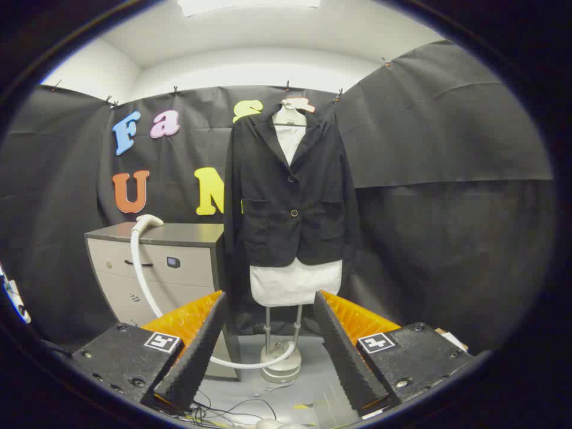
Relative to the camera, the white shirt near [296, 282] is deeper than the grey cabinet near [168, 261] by eleven centimetres.
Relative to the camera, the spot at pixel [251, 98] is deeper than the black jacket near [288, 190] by forty-two centimetres.
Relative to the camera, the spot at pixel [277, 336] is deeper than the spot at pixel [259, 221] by forty-nine centimetres.
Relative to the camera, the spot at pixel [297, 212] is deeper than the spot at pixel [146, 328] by fifty-two centimetres.
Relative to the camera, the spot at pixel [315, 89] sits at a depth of one hundred eleven centimetres.
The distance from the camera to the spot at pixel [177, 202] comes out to ninety-eight centimetres.
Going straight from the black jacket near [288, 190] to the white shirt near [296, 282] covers thirty-three centimetres.
